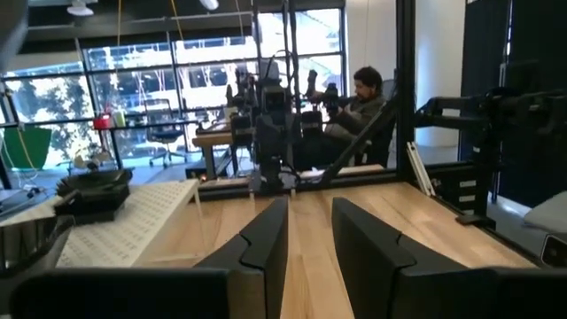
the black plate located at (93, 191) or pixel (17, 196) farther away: Pixel (17, 196).
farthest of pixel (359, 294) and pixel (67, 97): Pixel (67, 97).
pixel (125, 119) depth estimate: 4.30 m.
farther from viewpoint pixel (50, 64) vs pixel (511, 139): Pixel (50, 64).
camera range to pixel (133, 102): 4.30 m.
